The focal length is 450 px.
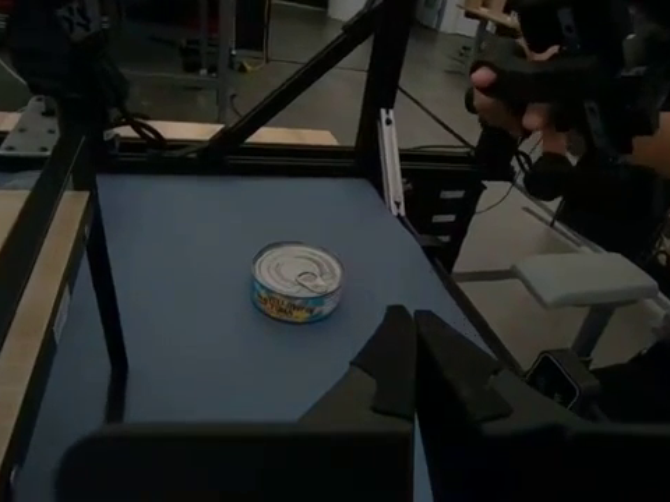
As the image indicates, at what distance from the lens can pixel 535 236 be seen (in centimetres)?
233.1

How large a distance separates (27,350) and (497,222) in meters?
2.45

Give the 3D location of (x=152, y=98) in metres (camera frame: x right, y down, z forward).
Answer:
(-1.050, -0.888, 2.734)

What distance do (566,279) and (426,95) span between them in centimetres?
341.7

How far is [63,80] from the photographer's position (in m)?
0.51

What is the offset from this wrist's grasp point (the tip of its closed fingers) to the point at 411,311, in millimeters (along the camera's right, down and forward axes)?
(54, 40, 331)

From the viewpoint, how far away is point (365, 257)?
502 millimetres

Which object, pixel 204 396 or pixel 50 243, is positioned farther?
pixel 204 396

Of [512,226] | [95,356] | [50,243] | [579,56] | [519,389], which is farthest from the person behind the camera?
[512,226]

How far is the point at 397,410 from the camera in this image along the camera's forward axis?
0.06 metres

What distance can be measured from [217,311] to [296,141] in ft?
1.33

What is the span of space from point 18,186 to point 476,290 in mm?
1680

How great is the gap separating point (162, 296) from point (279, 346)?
4.58 inches

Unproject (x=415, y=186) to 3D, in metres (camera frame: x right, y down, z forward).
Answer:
(0.127, -0.102, 0.703)

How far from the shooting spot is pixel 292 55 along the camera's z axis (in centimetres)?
391.6

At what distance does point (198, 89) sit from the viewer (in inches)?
117.66

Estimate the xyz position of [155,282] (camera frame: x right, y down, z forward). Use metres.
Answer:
(-0.161, 0.029, 0.425)

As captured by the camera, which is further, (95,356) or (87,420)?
(95,356)

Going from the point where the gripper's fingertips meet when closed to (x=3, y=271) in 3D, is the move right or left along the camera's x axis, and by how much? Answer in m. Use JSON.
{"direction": "left", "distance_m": 0.124}

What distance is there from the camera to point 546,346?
5.347 feet

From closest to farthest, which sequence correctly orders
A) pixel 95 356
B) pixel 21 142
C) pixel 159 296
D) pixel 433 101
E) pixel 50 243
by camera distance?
1. pixel 50 243
2. pixel 95 356
3. pixel 159 296
4. pixel 21 142
5. pixel 433 101

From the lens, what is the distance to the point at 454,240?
784 mm

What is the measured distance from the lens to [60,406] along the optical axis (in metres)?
0.31

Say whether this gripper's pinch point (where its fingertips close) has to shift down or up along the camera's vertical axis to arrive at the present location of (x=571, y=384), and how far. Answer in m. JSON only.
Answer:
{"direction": "down", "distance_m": 0.080}

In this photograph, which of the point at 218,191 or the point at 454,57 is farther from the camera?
the point at 454,57

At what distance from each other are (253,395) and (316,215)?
27.2cm

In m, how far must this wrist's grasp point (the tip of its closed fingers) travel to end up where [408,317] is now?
0.01
